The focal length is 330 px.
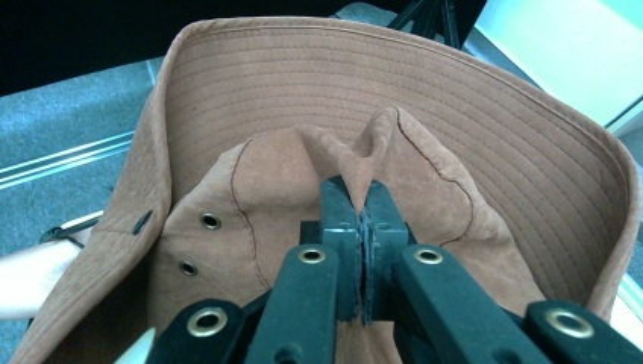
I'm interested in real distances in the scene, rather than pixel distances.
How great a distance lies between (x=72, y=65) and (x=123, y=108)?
205 millimetres

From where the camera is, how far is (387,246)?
0.080 meters

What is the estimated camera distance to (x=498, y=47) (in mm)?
1539

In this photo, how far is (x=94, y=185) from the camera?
1.103 m

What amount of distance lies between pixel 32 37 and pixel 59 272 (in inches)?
45.24

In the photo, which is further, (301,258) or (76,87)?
(76,87)

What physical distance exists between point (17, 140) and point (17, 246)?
417 mm

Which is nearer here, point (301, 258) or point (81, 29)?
point (301, 258)

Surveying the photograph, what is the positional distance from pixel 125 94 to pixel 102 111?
108 mm

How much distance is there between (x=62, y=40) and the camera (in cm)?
107.3

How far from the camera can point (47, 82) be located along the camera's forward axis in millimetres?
1184

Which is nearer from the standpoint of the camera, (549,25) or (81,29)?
(81,29)

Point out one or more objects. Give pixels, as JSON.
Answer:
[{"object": "brim", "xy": [425, 99]}]

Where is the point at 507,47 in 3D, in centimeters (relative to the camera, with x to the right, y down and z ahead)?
(85.2, -61.3, 149.7)

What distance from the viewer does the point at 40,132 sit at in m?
1.179

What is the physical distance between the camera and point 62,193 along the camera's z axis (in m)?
1.079

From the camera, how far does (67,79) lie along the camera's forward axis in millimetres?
1204

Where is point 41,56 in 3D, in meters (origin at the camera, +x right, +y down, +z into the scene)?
(-0.934, -0.417, 1.095)
